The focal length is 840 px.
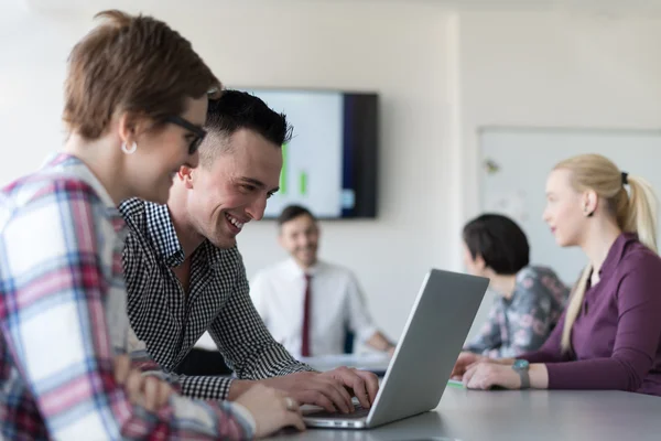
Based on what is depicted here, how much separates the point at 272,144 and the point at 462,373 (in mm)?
818

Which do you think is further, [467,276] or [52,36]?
[52,36]

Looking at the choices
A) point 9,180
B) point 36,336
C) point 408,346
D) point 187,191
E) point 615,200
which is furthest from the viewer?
point 9,180

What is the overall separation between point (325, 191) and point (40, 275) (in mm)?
4400

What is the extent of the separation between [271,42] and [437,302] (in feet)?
13.9

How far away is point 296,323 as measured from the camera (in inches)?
191

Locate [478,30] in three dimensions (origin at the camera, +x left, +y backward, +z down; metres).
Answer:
(-0.97, -5.48, -1.24)

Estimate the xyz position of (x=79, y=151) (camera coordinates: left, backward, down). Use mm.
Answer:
(347, -1162, -95)

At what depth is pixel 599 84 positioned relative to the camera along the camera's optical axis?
558cm

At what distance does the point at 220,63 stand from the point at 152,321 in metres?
3.83

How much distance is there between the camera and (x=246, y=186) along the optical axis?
6.24 ft

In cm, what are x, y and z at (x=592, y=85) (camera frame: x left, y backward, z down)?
(-174, -558, -90)

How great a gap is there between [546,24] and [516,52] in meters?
0.29

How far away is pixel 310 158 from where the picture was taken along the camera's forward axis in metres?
5.38

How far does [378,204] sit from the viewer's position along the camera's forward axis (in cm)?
549

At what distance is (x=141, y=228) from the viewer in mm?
1798

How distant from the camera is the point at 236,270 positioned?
204cm

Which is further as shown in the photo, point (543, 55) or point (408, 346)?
point (543, 55)

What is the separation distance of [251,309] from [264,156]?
16.5 inches

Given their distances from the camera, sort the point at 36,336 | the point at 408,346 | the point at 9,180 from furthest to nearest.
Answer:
1. the point at 9,180
2. the point at 408,346
3. the point at 36,336

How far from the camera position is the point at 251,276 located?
5398 mm

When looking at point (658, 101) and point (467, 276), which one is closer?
point (467, 276)

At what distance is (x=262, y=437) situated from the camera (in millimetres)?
1224
